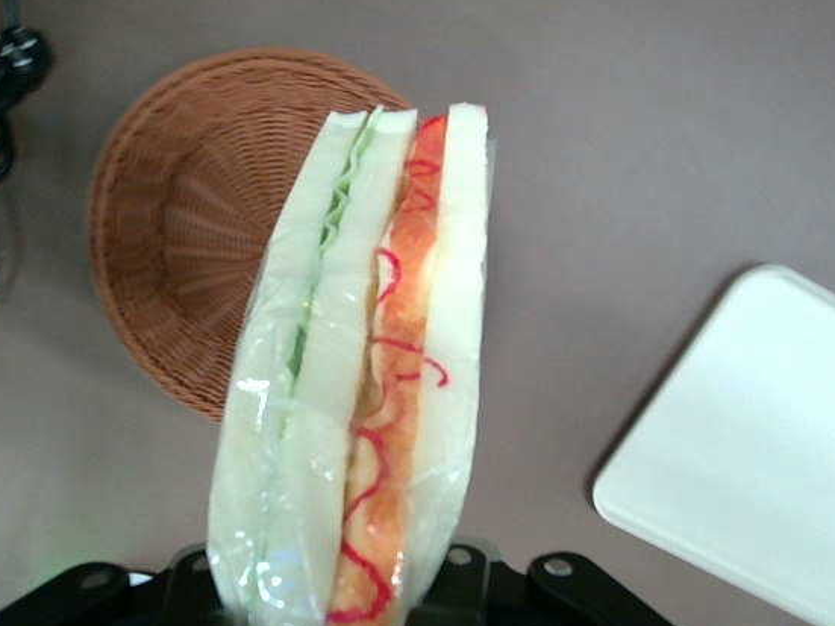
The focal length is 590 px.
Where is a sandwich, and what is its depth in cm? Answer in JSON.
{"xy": [362, 382], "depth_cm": 11.9}
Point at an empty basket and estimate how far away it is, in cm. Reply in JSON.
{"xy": [181, 232], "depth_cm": 47.7}
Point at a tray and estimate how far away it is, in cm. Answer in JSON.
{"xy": [781, 443], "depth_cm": 51.4}
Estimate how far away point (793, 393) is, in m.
0.500
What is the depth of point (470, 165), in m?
0.152
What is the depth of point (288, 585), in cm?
9.9
